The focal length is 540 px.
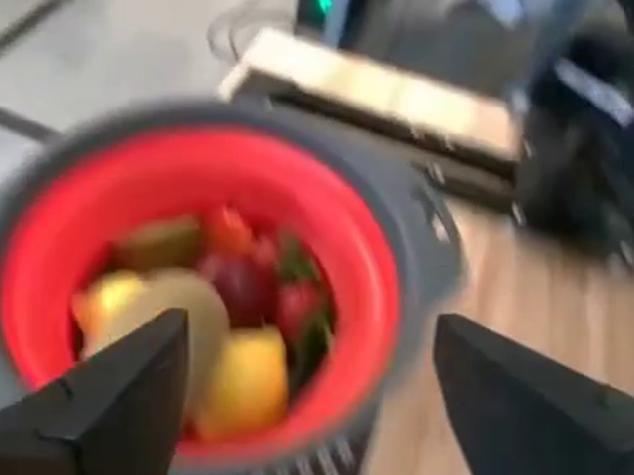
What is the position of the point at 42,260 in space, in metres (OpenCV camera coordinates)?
(-0.135, 0.011, 0.254)

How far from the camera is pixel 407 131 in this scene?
2.046 feet

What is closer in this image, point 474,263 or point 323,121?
point 474,263

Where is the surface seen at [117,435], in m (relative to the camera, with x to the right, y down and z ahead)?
(-0.025, 0.025, 0.066)

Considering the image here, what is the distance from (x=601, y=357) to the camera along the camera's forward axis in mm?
506

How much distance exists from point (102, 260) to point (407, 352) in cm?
16.1

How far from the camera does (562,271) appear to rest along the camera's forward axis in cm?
56.1

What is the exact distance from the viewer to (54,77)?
5.949ft

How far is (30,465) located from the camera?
4.8 centimetres

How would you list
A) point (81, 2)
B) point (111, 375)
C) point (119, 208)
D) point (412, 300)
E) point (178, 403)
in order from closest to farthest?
point (111, 375) → point (178, 403) → point (412, 300) → point (119, 208) → point (81, 2)

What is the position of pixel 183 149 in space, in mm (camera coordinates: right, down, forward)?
(-74, -48, 295)

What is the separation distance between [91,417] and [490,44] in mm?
2170

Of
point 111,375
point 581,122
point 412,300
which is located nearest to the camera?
point 111,375

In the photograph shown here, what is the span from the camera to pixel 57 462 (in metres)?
0.052

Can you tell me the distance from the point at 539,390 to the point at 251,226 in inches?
9.37

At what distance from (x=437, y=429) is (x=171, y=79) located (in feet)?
5.736

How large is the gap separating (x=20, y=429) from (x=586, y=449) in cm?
6.7

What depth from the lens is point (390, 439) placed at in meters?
0.423

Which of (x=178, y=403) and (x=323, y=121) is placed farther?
(x=323, y=121)

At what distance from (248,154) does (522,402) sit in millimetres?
241

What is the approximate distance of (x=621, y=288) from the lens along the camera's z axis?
0.560m

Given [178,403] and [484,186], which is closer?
[178,403]

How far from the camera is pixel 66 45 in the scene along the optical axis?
1931 mm
